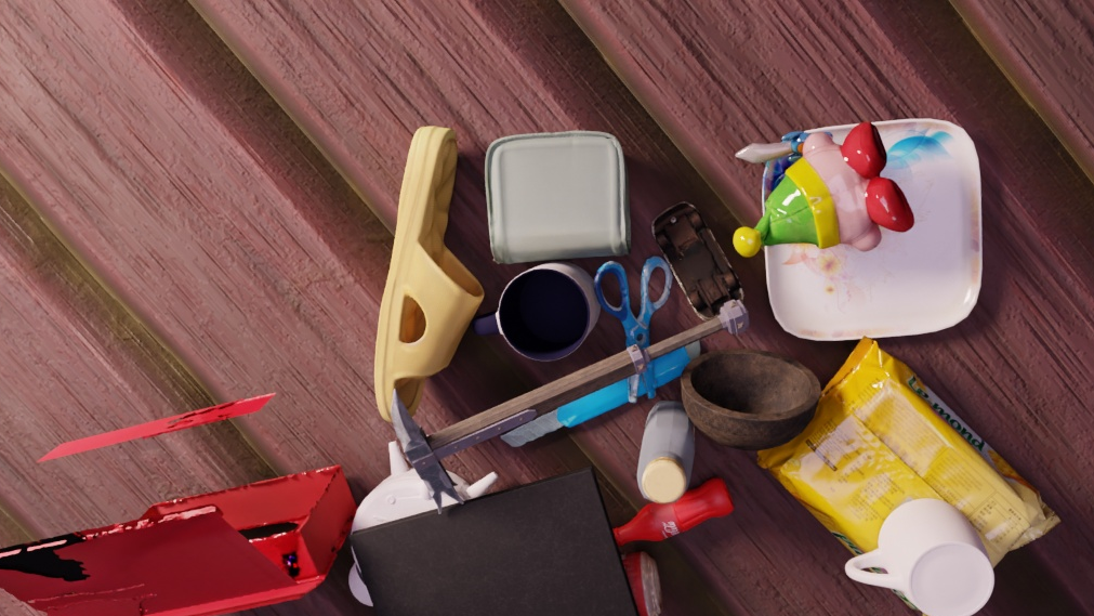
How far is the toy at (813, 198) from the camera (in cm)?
83.0
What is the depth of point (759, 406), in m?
0.848
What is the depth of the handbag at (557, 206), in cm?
87.3
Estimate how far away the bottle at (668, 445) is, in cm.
86.1
